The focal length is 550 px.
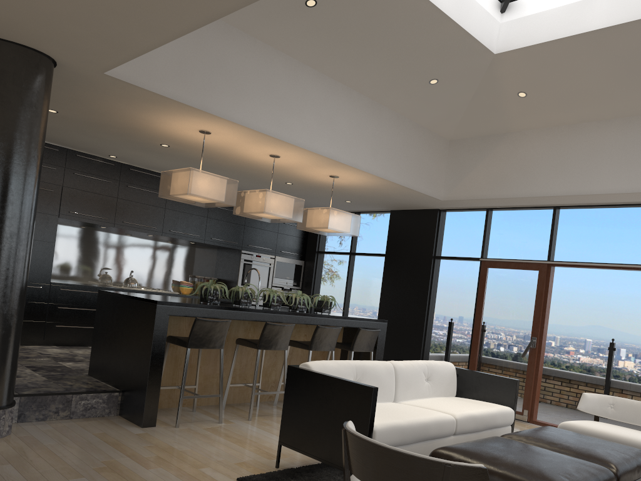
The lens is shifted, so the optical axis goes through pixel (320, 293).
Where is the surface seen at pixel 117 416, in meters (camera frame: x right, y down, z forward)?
(-1.80, 1.08, 4.88)

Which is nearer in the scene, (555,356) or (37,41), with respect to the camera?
(37,41)

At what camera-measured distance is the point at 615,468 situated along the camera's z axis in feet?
11.2

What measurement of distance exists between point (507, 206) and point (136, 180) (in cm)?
507

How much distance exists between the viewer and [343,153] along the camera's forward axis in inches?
238

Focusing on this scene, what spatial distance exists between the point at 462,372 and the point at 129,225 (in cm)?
494

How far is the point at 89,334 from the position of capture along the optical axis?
7344 mm

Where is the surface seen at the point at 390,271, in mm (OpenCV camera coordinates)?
(1096, -342, 8604)

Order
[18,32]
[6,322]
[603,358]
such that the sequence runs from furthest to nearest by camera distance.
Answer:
[603,358], [6,322], [18,32]

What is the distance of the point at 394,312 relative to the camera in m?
8.49

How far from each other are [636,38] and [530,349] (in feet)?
11.8

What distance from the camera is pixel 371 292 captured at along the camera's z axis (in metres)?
8.97

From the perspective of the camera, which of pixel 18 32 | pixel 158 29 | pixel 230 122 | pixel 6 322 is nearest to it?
pixel 158 29

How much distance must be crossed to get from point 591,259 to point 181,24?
214 inches

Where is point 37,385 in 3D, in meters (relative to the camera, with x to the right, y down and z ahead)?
(-2.42, 0.79, 4.72)

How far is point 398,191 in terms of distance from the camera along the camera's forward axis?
718 centimetres

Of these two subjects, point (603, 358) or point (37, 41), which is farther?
point (603, 358)

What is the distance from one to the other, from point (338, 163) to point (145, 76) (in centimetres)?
232

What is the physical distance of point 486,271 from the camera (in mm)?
7465

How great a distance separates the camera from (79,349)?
7058 mm

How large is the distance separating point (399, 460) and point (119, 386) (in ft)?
11.1

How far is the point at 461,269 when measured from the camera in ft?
25.7

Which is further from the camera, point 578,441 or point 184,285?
point 184,285
